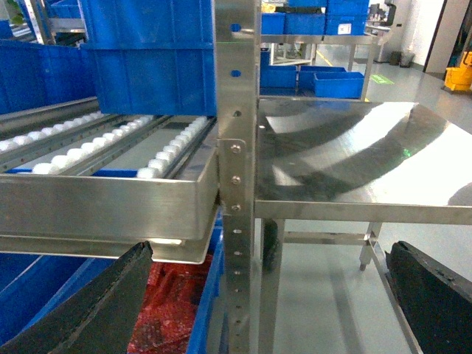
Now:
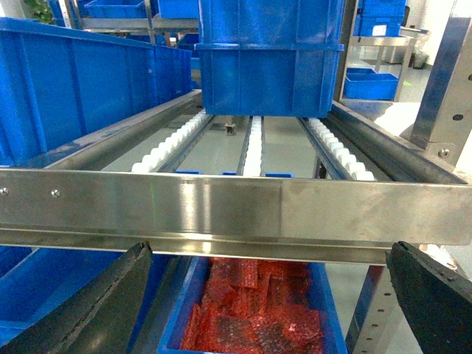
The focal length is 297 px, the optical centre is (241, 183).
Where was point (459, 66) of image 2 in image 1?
[214, 64]
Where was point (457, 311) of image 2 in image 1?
on the gripper
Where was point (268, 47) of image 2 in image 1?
[148, 46]
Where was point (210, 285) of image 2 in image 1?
hidden
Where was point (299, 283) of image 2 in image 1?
[202, 281]
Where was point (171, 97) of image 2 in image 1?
[80, 97]
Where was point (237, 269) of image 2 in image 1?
hidden
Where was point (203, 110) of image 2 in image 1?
[105, 109]
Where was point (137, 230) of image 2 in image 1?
out of view
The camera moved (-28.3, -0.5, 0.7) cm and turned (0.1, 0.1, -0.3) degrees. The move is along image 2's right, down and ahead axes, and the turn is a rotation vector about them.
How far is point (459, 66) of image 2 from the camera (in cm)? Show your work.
Match in image 1: (214, 64)
Lens distortion: small
Corrected for the turn = (214, 64) rotated by (-0.1, -0.1, 0.3) degrees = (214, 64)
Shift in x = 214 − 459 = -245 px
Pixels from centre = 214 − 241 = -27 px
Depth = (focal length × move right − pixels from centre × move ahead) / shift = (297 × (-28.3) − (-27) × 0.7) / (-245) = (-8405.1 − (-18.9)) / (-245) = -8386.2 / (-245) = 34.2 cm
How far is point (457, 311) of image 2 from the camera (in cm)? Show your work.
Match in image 1: it moves with the camera, so can't triangulate
Depth ≈ 7.3 cm
